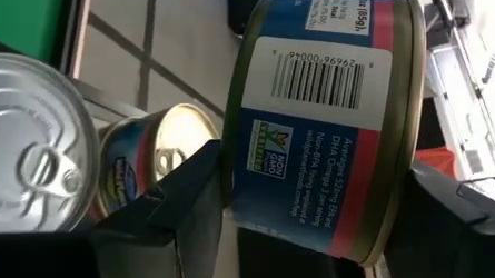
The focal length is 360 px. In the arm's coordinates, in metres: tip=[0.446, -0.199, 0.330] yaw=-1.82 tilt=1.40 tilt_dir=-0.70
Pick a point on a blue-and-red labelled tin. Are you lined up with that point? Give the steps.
Blue-and-red labelled tin: at (325, 100)
Spot straight below the gripper: (14, 218)
Gap right in the picture ≈ -0.025 m, ignoring height (the point only appears right of the landing spot because of the viewpoint)
Gap up in the picture ≈ -0.002 m
Picture right, in the arm's axes = (cos(yaw), sin(yaw)) = (cos(-1.82), sin(-1.82)) = (-0.247, -0.969)
Picture up, in the arm's axes = (-sin(yaw), cos(yaw)) = (0.969, -0.247)
Move = gap right * picture right + gap up * picture up = -0.025 * (-0.247, -0.969) + (-0.002) * (0.969, -0.247) = (0.004, 0.025) m
Goal = tip + move = (0.446, -0.199) + (0.004, 0.025) = (0.450, -0.174) m
Distance to move = sqrt(0.004^2 + 0.025^2) = 0.025 m
Lined up (within 0.02 m)? 0.025 >= 0.02, so no
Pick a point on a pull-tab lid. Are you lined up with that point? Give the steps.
Pull-tab lid: at (6, 141)
Spot straight below the gripper: (14, 218)
Gap right in the picture ≈ -0.019 m
Gap up in the picture ≈ 0.024 m
Picture right, in the arm's axes = (cos(yaw), sin(yaw)) = (cos(-1.82), sin(-1.82)) = (-0.247, -0.969)
Picture up, in the arm's axes = (-sin(yaw), cos(yaw)) = (0.969, -0.247)
Move = gap right * picture right + gap up * picture up = -0.019 * (-0.247, -0.969) + 0.024 * (0.969, -0.247) = (0.028, 0.012) m
Goal = tip + move = (0.446, -0.199) + (0.028, 0.012) = (0.474, -0.187) m
Distance to move = sqrt(0.028^2 + 0.012^2) = 0.030 m
Lined up (within 0.02 m)? 0.030 >= 0.02, so no
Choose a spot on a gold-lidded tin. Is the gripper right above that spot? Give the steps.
Gold-lidded tin: at (149, 144)
Spot straight below the gripper: (14, 218)
Gap right in the picture ≈ 0.045 m
Gap up in the picture ≈ 0.060 m
Picture right, in the arm's axes = (cos(yaw), sin(yaw)) = (cos(-1.82), sin(-1.82)) = (-0.247, -0.969)
Picture up, in the arm's axes = (-sin(yaw), cos(yaw)) = (0.969, -0.247)
Move = gap right * picture right + gap up * picture up = 0.045 * (-0.247, -0.969) + 0.060 * (0.969, -0.247) = (0.047, -0.058) m
Goal = tip + move = (0.446, -0.199) + (0.047, -0.058) = (0.493, -0.257) m
Distance to move = sqrt(0.047^2 + (-0.058)^2) = 0.075 m
Lined up (within 0.02 m)? 0.075 >= 0.02, so no
